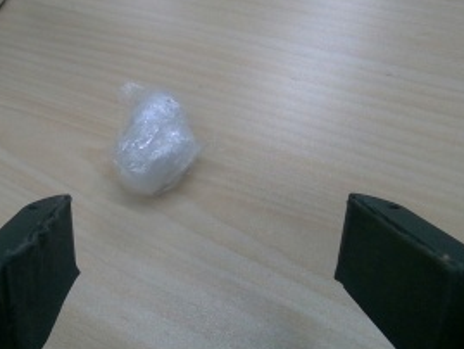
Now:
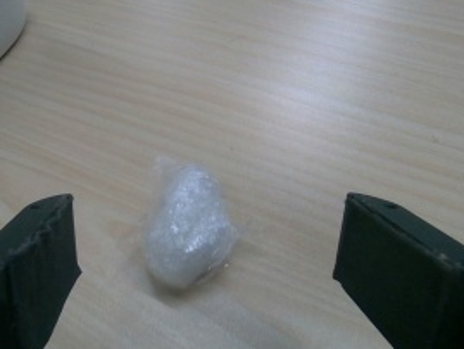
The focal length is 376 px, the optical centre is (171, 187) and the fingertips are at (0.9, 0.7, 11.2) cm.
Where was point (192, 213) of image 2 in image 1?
[158, 128]
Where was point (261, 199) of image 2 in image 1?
[225, 126]
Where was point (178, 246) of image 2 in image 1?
[143, 154]
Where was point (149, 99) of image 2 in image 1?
[125, 49]
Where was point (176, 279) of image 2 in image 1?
[143, 184]
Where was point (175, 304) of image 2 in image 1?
[144, 211]
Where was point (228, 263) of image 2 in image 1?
[190, 172]
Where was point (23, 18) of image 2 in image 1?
out of view
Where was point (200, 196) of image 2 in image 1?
[166, 115]
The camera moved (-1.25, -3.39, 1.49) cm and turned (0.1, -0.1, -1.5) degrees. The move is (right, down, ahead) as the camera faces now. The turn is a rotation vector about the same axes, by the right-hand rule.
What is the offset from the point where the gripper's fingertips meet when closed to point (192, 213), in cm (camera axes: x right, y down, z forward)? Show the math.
Same point in image 1: (158, 128)
Lens distortion: small
Without the rotation = (158, 128) rotated by (-0.1, 0.1, 1.5) degrees = (160, 128)
Parallax in y = 128 - 213 = -85 px
Pixels from centre = 128 - 187 = -59 px
Depth = (focal length · move down - pixels from centre · move ahead) / parallax = (376 · (-3.39) - (-59) · 1.49) / (-85) = (-1274.64 - (-87.91)) / (-85) = -1186.73 / (-85) = 14.0 cm
Right of the camera = (x - centre x) · depth / focal length = (192 - 171) · 14.0 / 376 = 0.8 cm
Down from the camera = (y - centre y) · depth / focal length = (213 - 187) · 14.0 / 376 = 1.0 cm
From the fingertips = (right, down, depth) - fingertips = (0.8, 1.0, 14.0) - (0.9, 0.7, 11.2) = (-0.1, 0.3, 2.8) cm
Between the fingers? no
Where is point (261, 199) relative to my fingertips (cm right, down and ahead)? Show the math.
Same point in image 1: (225, 126)
Lens distortion: small
Without the rotation = (225, 126) rotated by (-0.1, 0.1, 1.5) degrees = (227, 128)
Parallax in y = 128 - 199 = -71 px
Pixels from centre = 128 - 187 = -59 px
Depth = (focal length · move down - pixels from centre · move ahead) / parallax = (376 · (-3.39) - (-59) · 1.49) / (-71) = (-1274.64 - (-87.91)) / (-71) = -1186.73 / (-71) = 16.7 cm
Right of the camera = (x - centre x) · depth / focal length = (261 - 171) · 16.7 / 376 = 4.0 cm
Down from the camera = (y - centre y) · depth / focal length = (199 - 187) · 16.7 / 376 = 0.5 cm
From the fingertips = (right, down, depth) - fingertips = (4.0, 0.5, 16.7) - (0.9, 0.7, 11.2) = (3.1, -0.2, 5.5) cm
Between the fingers? no
